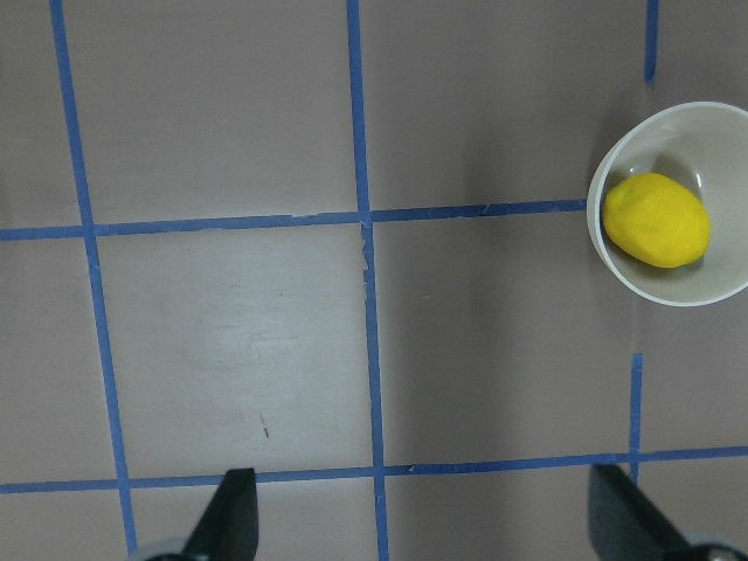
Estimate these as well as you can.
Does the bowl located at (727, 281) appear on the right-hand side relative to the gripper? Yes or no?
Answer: Yes
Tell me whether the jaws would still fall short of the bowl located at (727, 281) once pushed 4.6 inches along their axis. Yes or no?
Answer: Yes
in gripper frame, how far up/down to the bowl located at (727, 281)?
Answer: Up: 1.1 inches
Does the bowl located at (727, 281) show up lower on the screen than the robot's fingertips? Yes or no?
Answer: No
